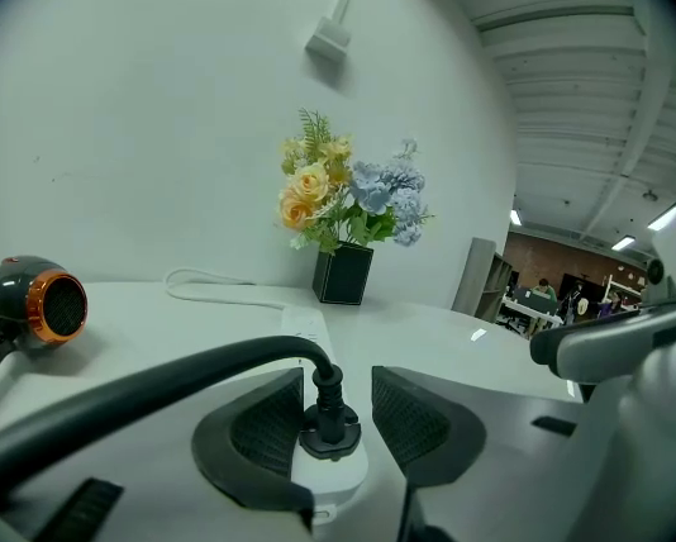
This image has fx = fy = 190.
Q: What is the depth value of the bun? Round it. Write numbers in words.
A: Not in frame.
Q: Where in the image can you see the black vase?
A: (343, 274)
